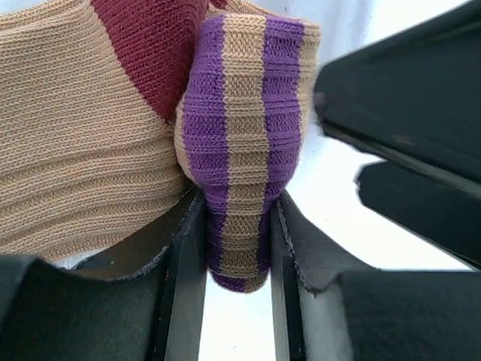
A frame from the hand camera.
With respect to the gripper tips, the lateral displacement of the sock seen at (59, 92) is 4.9 cm left.
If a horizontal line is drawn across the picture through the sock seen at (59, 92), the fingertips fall below it.
